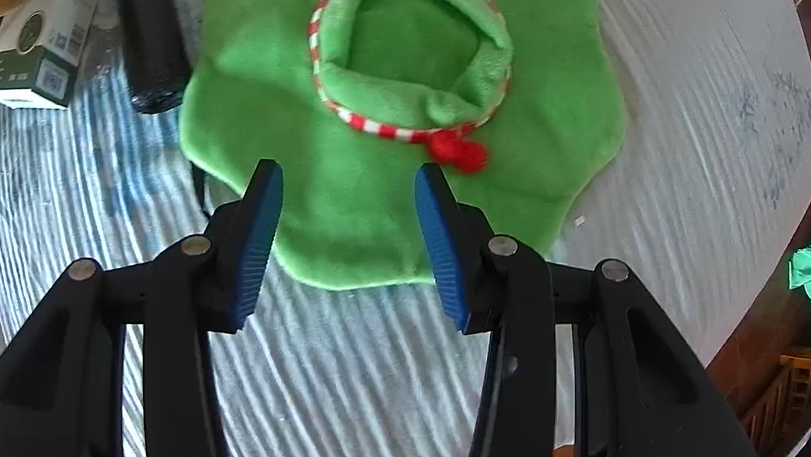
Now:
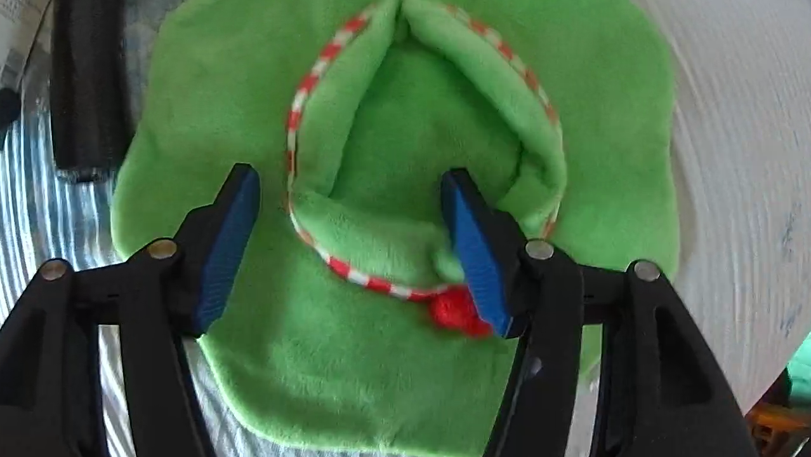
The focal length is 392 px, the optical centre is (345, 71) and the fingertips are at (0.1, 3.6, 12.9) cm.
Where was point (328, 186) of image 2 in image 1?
[344, 61]
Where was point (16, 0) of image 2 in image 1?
out of view
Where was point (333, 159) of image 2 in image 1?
[344, 45]
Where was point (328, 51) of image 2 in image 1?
out of view
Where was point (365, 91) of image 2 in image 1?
[360, 4]
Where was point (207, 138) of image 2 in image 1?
[252, 52]
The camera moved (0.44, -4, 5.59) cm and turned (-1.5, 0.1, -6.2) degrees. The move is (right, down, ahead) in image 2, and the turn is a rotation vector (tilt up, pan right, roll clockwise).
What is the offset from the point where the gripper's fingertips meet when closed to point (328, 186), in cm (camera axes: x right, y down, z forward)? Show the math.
Same point in image 1: (344, 61)
Lens distortion: small
With the camera's turn undone = (344, 61) rotated by (1.5, -0.1, 6.2) degrees = (345, 51)
Shift in y = 51 - 186 = -135 px
Pixels from centre = 51 - 71 = -20 px
Depth = (focal length * move down - pixels from centre * move ahead) / shift = (392 * (-4) - (-20) * 5.59) / (-135) = (-1568 - (-111.8)) / (-135) = -1456.2 / (-135) = 10.8 cm
Right of the camera = (x - centre x) * depth / focal length = (328 - 345) * 10.8 / 392 = -0.5 cm
Down from the camera = (y - centre y) * depth / focal length = (186 - 71) * 10.8 / 392 = 3.2 cm
Offset = (right, down, depth) - fingertips = (-0.5, 3.2, 10.8) - (0.1, 3.6, 12.9) = (-0.6, -0.4, -2.1) cm
Between the fingers? yes
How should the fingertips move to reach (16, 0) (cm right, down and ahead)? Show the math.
Same point in image 1: out of view, so can't triangulate
Depth by eye: about 14.7 cm
Right of the camera: about -17.1 cm
Down from the camera: about -3.7 cm
Offset = (right, down, depth) - fingertips = (-17.1, -3.7, 14.7) - (0.1, 3.6, 12.9) = (-17.2, -7.3, 1.8) cm
Between the fingers? no
